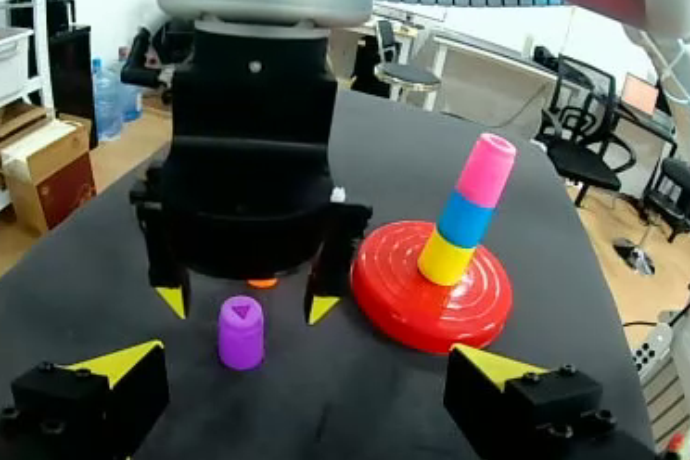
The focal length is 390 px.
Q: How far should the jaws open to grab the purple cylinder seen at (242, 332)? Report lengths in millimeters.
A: roughly 39 millimeters
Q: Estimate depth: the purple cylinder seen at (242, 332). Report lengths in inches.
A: roughly 11 inches
